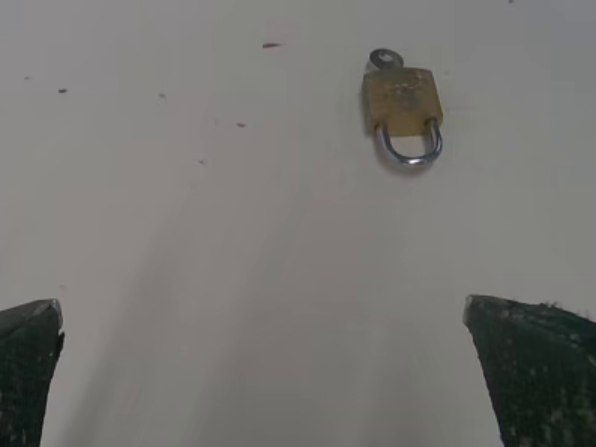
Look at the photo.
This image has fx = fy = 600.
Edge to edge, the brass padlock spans 2.3 centimeters.
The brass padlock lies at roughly 19.7 centimeters from the camera.
